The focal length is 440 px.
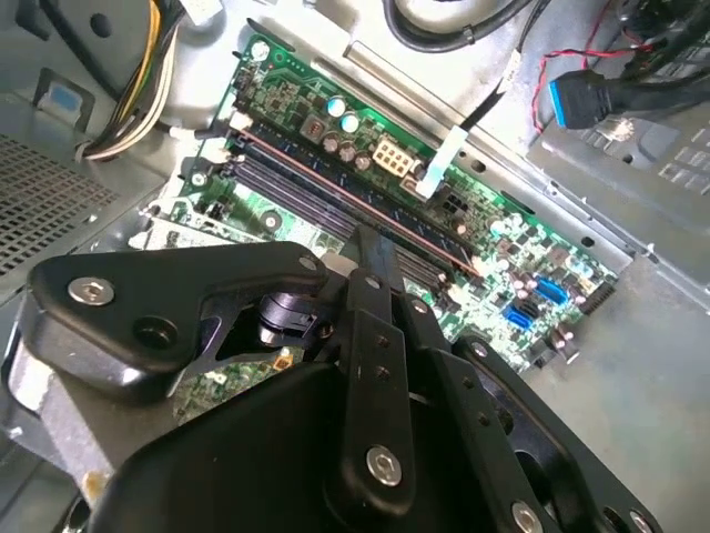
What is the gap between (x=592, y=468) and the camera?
0.09 metres

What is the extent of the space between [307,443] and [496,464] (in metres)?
0.03

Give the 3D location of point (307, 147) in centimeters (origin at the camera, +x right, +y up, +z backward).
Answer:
(-2.3, 5.9, -21.9)

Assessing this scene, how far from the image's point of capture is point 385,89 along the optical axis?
0.724ft

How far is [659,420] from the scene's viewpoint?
0.21 metres

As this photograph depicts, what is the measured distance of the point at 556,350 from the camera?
0.892 ft

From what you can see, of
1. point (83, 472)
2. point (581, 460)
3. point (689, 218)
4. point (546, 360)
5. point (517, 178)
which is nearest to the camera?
point (83, 472)

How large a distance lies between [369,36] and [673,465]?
242mm

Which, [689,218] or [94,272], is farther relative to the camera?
[689,218]

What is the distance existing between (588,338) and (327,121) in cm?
20.1

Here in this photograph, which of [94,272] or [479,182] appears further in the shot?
[479,182]

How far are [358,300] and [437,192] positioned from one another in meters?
0.14

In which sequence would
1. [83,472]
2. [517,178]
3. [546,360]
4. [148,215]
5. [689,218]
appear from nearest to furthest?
[83,472] → [689,218] → [148,215] → [517,178] → [546,360]

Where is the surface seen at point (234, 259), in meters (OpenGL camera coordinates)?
(-0.027, 0.001, -0.099)

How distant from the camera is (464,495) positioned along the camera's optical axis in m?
0.07

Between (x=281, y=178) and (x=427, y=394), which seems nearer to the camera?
(x=427, y=394)

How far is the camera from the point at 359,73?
0.22 metres

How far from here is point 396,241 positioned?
241mm

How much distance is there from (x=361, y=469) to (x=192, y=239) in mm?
196

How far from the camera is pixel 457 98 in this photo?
0.23m

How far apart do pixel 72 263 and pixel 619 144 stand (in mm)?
186

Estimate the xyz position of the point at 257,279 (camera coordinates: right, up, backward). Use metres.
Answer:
(-0.021, -0.003, -0.098)

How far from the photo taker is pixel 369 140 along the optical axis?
221mm
